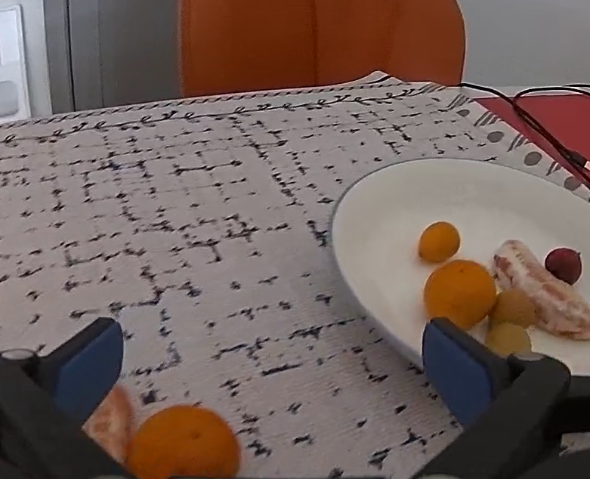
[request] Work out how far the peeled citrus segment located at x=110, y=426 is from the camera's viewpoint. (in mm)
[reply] 211mm from the camera.
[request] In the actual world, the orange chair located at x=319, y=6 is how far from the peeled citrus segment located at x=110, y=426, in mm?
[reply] approx 733mm
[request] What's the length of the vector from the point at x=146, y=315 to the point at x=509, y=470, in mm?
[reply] About 241mm.
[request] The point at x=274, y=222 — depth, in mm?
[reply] I'd estimate 360mm.
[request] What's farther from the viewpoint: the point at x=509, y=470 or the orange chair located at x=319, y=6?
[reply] The orange chair located at x=319, y=6 is the farther one.
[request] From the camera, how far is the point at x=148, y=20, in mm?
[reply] About 1564mm.
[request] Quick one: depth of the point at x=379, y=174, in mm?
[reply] 352mm or so.
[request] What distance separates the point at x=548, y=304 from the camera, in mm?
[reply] 294mm.
